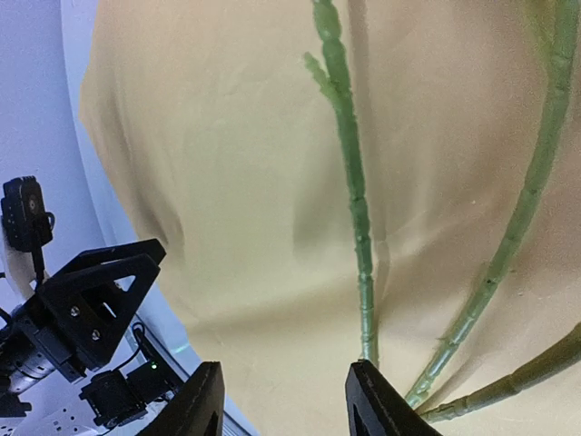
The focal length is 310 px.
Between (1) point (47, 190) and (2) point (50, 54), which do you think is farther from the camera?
(1) point (47, 190)

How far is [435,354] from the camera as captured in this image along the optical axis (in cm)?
9.7

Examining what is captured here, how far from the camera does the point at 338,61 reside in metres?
0.08

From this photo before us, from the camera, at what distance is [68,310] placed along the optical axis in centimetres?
16.2

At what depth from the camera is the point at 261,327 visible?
18.0 cm

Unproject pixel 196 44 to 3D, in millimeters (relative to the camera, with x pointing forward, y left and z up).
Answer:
(125, 40, 80)

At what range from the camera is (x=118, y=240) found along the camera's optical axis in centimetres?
39.7

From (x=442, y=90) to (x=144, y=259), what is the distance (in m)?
0.18

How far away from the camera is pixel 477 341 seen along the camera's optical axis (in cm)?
8.3

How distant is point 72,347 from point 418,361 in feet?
0.67

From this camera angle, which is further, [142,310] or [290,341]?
[142,310]

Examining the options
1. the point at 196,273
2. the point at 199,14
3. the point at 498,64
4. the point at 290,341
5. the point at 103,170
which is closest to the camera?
the point at 498,64

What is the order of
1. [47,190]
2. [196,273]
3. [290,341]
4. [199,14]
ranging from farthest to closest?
[47,190]
[196,273]
[290,341]
[199,14]

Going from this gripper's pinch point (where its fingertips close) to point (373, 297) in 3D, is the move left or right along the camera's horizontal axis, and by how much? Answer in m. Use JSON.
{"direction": "right", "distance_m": 0.030}

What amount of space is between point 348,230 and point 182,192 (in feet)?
0.39

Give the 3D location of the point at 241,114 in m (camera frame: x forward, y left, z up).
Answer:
(0.122, 0.017, 0.042)

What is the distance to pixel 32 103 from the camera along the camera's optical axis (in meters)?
0.34

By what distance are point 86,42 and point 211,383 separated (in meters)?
0.34

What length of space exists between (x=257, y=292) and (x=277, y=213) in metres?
0.06

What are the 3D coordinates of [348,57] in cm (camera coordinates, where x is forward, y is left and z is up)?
(8.1, -1.8, 4.6)

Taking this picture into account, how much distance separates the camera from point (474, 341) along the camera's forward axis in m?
0.08

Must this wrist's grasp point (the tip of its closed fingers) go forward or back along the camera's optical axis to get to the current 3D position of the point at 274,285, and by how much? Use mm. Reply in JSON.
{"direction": "forward", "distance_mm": 58}

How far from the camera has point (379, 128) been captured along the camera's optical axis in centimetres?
8.3

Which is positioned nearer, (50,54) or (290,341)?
(290,341)

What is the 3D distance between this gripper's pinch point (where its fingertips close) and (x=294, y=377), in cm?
9.6

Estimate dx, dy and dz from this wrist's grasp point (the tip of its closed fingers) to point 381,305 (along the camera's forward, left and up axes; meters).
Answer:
(0.014, -0.033, 0.019)

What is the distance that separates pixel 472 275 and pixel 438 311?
0.02m
